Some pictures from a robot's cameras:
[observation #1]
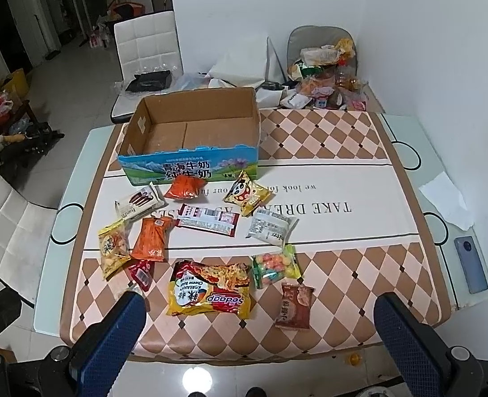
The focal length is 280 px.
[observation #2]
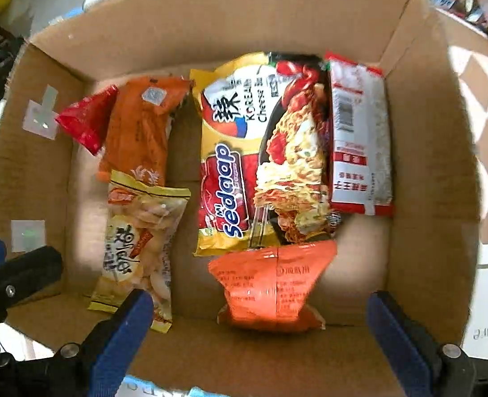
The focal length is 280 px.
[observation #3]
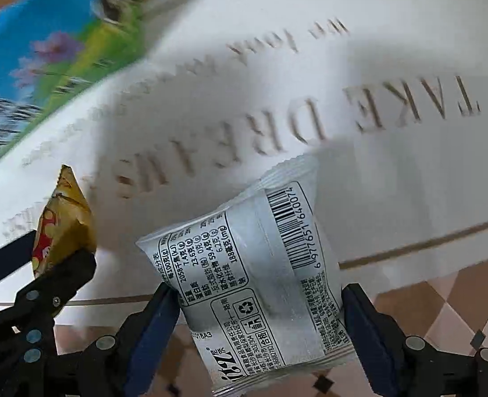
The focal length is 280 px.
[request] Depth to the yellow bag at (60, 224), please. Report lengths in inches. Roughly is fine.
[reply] about 5 inches
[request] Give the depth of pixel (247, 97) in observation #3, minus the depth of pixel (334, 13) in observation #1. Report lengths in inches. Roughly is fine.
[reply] -38 inches
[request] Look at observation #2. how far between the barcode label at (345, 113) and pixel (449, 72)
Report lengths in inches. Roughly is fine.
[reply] about 3 inches
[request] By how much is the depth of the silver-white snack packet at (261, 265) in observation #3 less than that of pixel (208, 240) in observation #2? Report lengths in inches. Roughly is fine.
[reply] 4 inches
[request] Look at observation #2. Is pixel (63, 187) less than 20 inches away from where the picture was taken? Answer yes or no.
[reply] yes
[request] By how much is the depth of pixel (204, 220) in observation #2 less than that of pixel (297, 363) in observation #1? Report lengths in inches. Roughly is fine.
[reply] 31 inches
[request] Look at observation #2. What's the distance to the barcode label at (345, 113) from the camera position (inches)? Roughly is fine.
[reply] about 7 inches
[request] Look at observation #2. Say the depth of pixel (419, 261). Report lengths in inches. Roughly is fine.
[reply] about 6 inches
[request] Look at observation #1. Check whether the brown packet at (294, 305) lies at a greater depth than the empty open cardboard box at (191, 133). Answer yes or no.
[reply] no
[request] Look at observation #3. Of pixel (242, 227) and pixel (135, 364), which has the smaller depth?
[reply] pixel (135, 364)
